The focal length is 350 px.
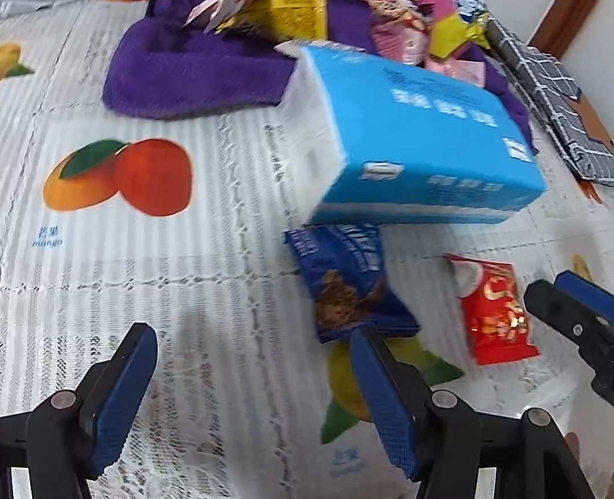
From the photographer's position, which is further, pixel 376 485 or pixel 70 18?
pixel 70 18

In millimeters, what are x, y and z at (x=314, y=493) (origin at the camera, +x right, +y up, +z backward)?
(7, -101, -121)

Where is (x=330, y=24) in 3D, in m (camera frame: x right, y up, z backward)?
(0.030, 0.218, -0.295)

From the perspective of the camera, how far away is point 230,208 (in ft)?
0.573

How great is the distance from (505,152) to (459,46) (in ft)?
0.421

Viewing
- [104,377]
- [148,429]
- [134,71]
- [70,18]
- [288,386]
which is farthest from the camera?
[70,18]

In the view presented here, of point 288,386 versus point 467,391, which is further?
point 467,391

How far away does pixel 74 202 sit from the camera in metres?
0.148

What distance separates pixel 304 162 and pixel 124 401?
0.451 feet

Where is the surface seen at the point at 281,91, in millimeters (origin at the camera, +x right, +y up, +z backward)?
(-13, 97, -202)

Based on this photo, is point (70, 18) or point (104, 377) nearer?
point (104, 377)

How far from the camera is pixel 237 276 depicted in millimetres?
160

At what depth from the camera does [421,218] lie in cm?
20.1

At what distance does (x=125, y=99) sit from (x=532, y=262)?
0.997 ft

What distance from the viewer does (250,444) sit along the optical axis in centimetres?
12.4

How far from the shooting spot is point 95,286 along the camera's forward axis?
0.444 ft

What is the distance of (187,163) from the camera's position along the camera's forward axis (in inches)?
7.04

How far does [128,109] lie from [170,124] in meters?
0.028

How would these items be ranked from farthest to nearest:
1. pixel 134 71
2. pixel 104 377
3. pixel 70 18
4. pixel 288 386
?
pixel 70 18 > pixel 134 71 > pixel 288 386 > pixel 104 377

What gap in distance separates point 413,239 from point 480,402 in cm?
10.2

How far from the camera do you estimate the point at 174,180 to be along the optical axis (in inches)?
6.77

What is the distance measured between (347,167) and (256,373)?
0.093 m

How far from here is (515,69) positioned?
0.375 m
